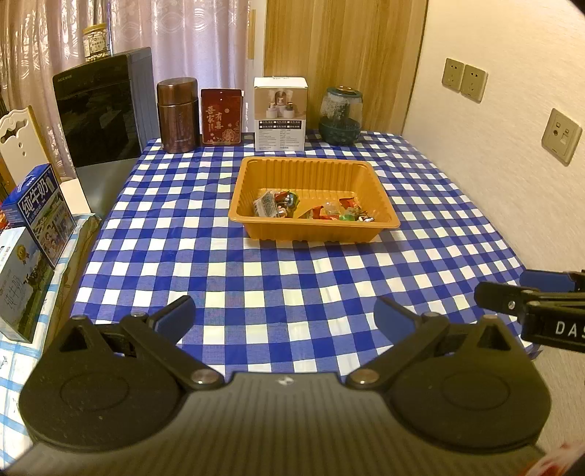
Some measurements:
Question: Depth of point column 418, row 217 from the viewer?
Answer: around 53.9 cm

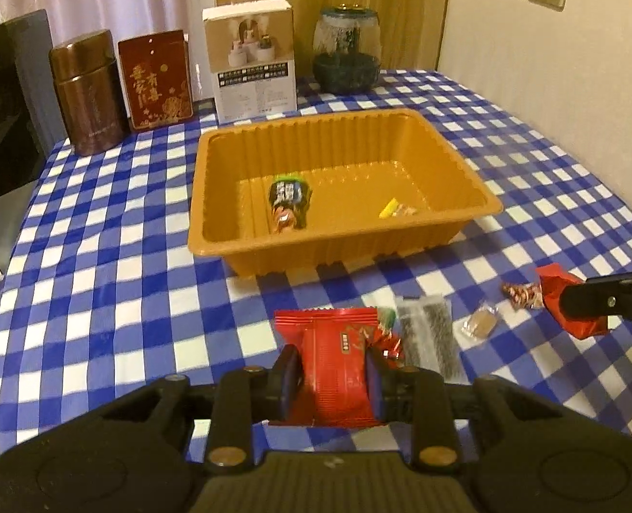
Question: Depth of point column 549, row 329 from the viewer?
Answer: around 27.4 cm

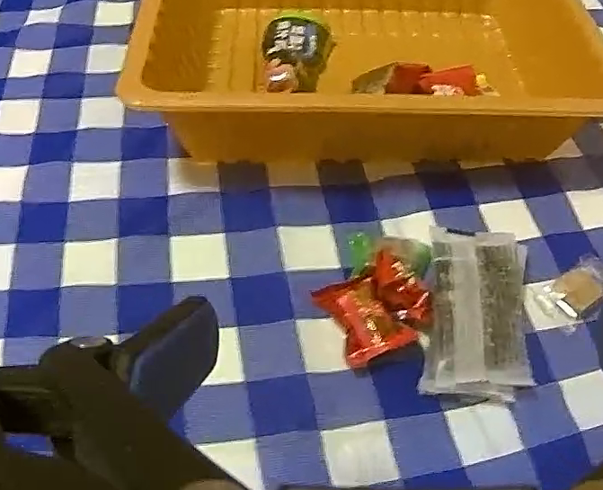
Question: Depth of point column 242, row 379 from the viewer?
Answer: around 29.0 cm

